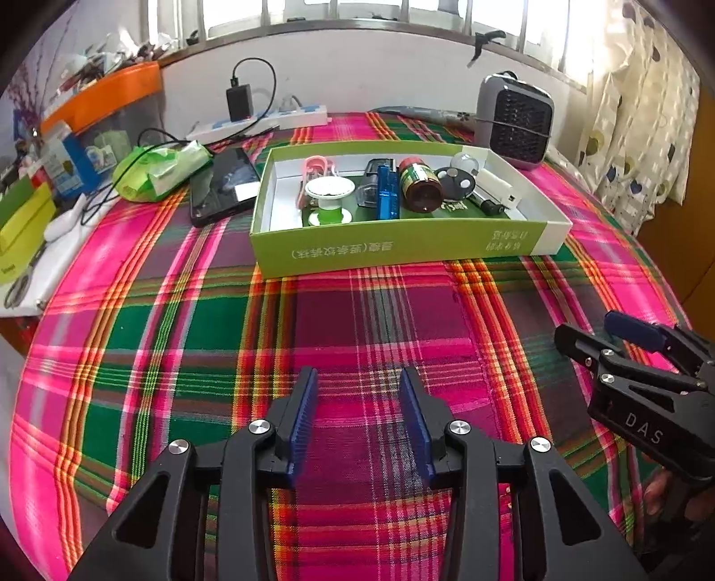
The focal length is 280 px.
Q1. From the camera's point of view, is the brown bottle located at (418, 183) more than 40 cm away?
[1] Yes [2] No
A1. 2

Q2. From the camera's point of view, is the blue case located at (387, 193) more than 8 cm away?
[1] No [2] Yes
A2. 2

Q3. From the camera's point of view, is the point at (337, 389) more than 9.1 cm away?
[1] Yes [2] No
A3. 1

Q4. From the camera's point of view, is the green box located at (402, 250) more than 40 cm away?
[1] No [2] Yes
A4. 1

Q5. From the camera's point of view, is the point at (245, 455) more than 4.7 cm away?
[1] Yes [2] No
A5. 1

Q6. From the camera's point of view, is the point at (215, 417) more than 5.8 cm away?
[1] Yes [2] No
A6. 1

